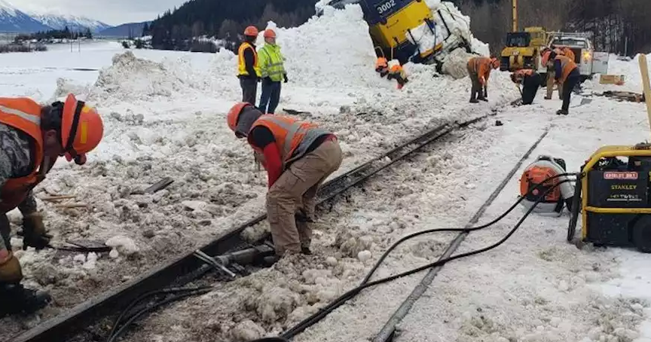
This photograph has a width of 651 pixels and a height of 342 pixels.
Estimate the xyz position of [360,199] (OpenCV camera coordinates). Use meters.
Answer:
(0.41, 0.33, 7.29)

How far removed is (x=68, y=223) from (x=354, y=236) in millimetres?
2807

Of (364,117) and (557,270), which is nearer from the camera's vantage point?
(557,270)

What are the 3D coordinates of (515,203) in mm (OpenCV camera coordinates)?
(1973, 332, 6368)

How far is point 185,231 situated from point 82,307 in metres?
1.98

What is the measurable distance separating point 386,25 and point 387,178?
14.1 metres

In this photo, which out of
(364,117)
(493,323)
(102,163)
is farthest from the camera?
(364,117)

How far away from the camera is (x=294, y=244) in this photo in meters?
5.17

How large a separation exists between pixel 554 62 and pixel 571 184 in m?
9.12

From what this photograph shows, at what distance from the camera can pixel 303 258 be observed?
5102mm

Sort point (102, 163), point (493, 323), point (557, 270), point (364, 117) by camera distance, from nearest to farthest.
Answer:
point (493, 323), point (557, 270), point (102, 163), point (364, 117)

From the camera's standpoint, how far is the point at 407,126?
12.6m

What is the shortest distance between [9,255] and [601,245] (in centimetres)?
451

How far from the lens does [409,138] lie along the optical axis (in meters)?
11.1

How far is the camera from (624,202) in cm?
504

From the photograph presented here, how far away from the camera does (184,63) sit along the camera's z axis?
1972cm

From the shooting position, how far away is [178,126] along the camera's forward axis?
11.3 metres

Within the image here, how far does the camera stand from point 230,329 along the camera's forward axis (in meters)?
4.00

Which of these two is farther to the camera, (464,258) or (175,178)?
(175,178)

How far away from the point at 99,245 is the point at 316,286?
7.18 feet

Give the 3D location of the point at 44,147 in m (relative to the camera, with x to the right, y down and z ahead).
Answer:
(-1.60, -0.13, 3.66)

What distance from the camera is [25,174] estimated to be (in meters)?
3.64

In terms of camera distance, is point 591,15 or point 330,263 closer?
point 330,263
